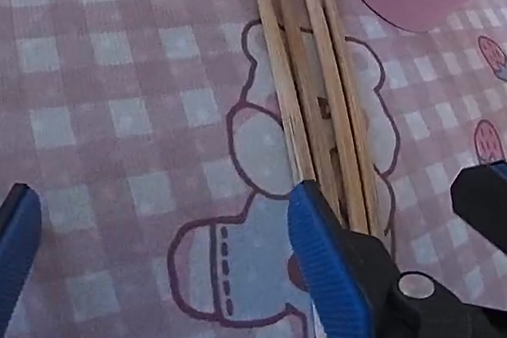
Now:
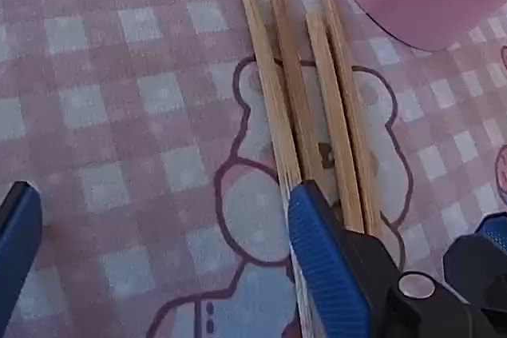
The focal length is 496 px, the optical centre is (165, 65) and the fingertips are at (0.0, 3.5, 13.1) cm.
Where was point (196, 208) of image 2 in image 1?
[211, 141]
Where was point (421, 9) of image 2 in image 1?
out of view
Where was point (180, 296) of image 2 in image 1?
[197, 219]
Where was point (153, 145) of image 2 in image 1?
[173, 85]
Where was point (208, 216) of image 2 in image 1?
[221, 150]
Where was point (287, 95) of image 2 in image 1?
[289, 55]
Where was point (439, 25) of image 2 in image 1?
[421, 7]
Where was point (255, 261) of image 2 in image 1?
[263, 193]
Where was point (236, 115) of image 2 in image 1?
[245, 66]
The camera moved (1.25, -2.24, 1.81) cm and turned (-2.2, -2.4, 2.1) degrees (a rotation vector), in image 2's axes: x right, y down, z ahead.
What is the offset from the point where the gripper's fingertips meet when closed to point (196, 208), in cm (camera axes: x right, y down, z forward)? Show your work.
Match in image 1: (211, 141)
Lens distortion: small
Without the rotation = (211, 141) rotated by (2.2, 2.4, -2.1) degrees = (234, 120)
Parallax in y = 120 - 208 = -88 px
Pixels from centre = 120 - 65 = 55 px
Depth = (focal length × move down - pixels from centre × move ahead) / parallax = (496 × (-2.24) - 55 × 1.81) / (-88) = (-1111.04 - 99.55) / (-88) = -1210.59 / (-88) = 13.8 cm
Right of the camera = (x - centre x) × depth / focal length = (196 - 165) × 13.8 / 496 = 0.9 cm
Down from the camera = (y - centre y) × depth / focal length = (208 - 65) × 13.8 / 496 = 4.0 cm
From the fingertips = (right, down, depth) - fingertips = (0.9, 4.0, 13.8) - (0.0, 3.5, 13.1) = (0.9, 0.5, 0.7) cm
If I closed now, would that point be between the fingertips? maybe
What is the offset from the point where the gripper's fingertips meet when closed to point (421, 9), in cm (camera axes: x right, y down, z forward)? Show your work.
Match in image 1: out of view, so can't triangulate
Depth by eye ≈ 17.3 cm
Right of the camera ≈ 9.9 cm
Down from the camera ≈ -2.2 cm
From the fingertips = (right, down, depth) - fingertips = (9.9, -2.2, 17.3) - (0.0, 3.5, 13.1) = (9.9, -5.7, 4.2) cm
If I closed now, would that point be between the fingertips? no
